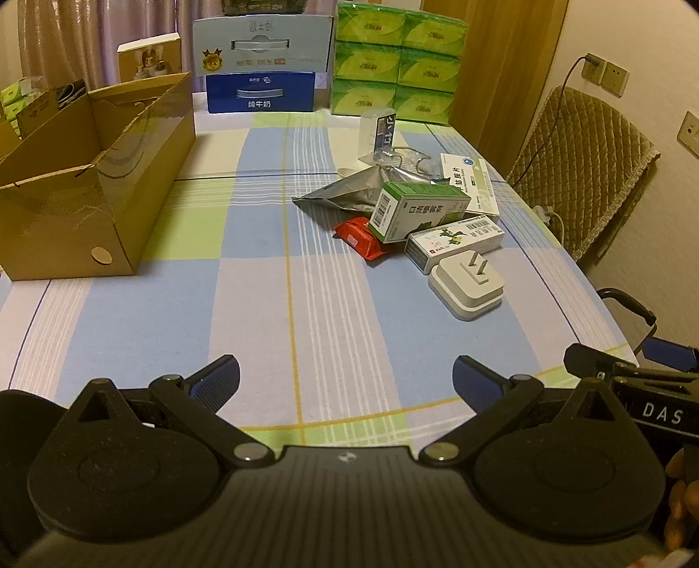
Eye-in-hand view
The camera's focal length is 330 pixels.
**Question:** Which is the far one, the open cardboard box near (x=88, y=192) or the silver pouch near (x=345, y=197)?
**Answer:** the silver pouch

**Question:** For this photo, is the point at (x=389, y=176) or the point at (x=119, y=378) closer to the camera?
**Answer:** the point at (x=119, y=378)

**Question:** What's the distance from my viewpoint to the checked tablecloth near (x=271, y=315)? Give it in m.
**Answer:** 0.278 meters

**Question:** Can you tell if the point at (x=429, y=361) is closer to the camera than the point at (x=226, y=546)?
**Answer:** no

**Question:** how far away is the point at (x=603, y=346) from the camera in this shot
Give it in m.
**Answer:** 0.287 meters

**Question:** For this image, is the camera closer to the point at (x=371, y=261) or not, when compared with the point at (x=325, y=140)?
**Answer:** yes

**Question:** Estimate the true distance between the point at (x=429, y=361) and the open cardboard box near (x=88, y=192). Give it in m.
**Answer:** 0.325 meters

